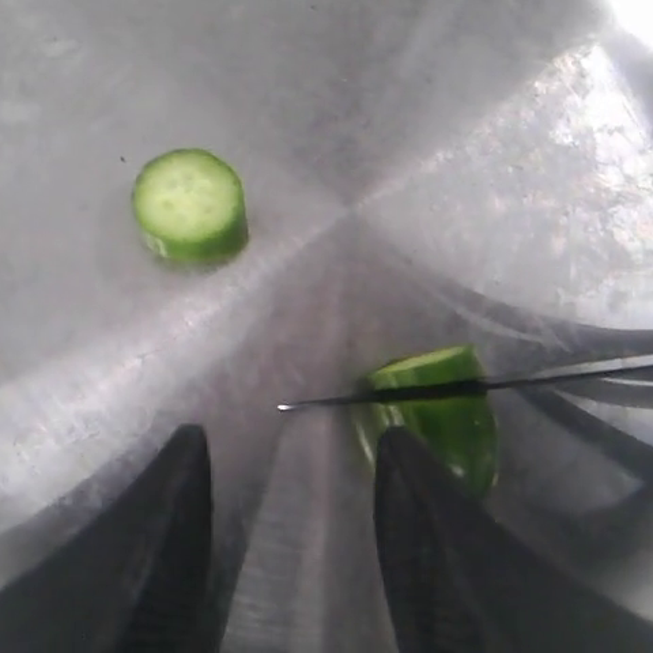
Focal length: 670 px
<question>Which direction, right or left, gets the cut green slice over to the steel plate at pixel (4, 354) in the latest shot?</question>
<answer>Left</answer>
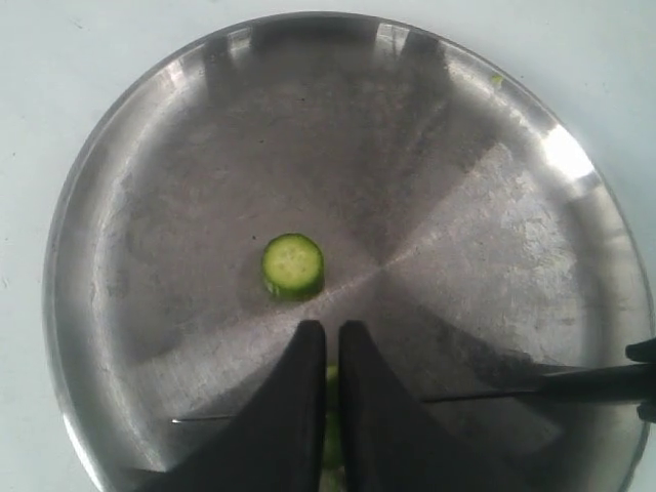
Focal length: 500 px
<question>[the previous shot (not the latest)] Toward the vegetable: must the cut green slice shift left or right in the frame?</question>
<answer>Right</answer>
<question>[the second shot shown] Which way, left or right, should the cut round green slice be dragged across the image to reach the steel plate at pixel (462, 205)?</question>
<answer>Right</answer>
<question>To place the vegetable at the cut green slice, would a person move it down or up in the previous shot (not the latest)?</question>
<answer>Up</answer>
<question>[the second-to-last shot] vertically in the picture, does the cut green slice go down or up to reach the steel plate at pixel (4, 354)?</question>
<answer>Down</answer>
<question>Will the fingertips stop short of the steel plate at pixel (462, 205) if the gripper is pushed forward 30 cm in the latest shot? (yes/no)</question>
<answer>No</answer>
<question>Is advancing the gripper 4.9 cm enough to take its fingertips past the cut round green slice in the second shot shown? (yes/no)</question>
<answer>No</answer>
